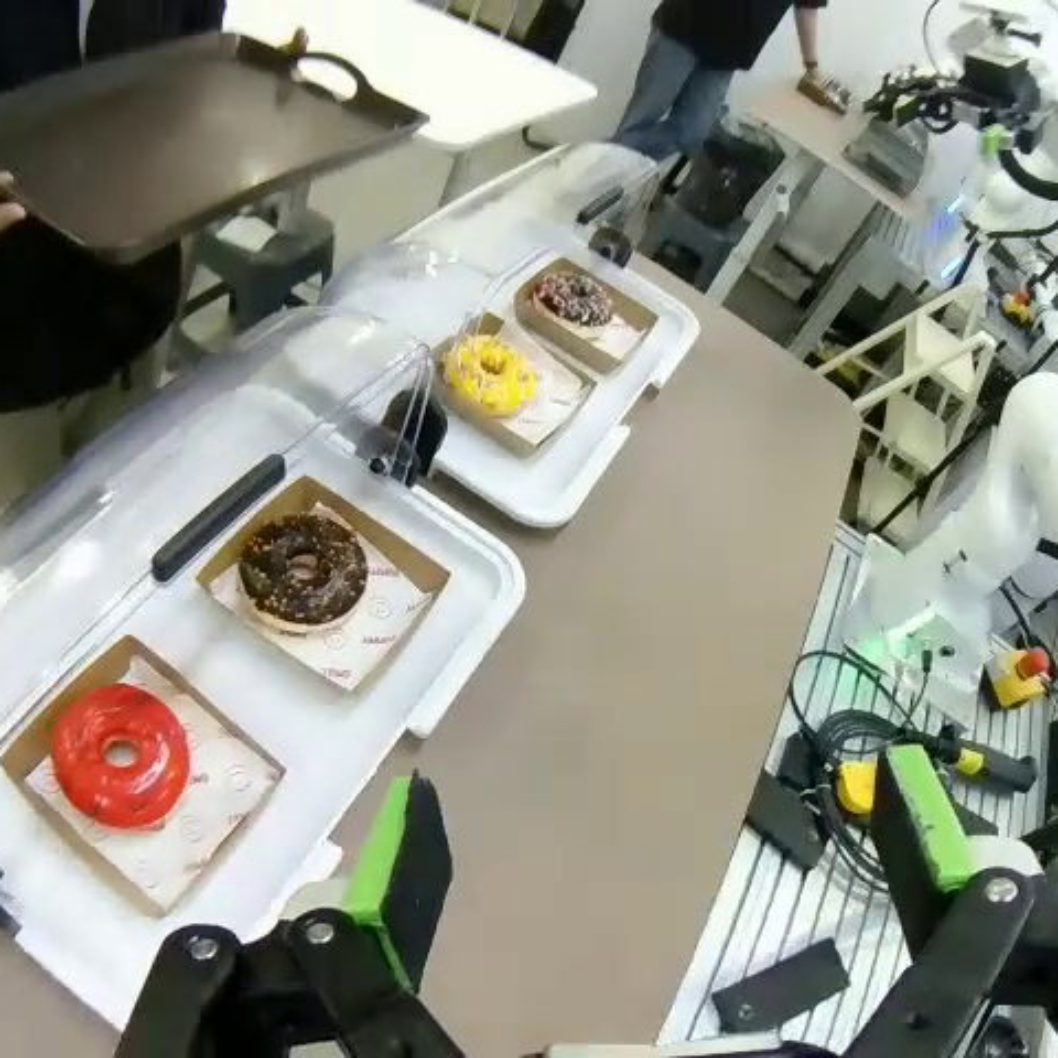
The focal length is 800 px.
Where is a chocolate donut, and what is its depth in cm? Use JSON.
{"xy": [305, 569], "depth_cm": 55.1}
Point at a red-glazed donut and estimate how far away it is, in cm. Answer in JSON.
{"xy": [117, 757], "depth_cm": 42.9}
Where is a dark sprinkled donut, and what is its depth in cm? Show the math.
Location: (571, 298)
Opposite edges: (541, 275), (609, 321)
Apparent span = √((609 − 541)² + (321 − 275)²) = 82 px
Physical span ≈ 9.3 cm
Depth = focal length × physical span ÷ apparent span = 800 × 9.3 ÷ 82 = 90.7 cm
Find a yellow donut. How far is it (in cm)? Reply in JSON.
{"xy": [490, 375], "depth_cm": 75.0}
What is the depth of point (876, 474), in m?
2.289
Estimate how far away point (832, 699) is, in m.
0.924
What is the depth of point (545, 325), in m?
0.843
